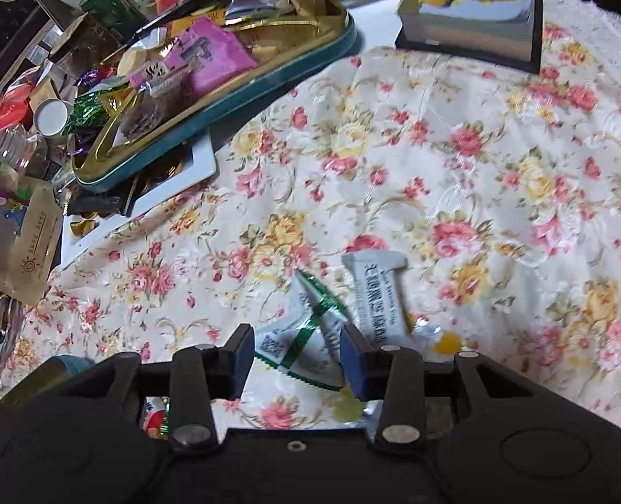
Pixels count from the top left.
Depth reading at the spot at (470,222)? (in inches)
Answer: 7.9
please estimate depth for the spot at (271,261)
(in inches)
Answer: 9.6
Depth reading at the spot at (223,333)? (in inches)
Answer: 9.5
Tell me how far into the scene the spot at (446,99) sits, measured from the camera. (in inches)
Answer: 8.8
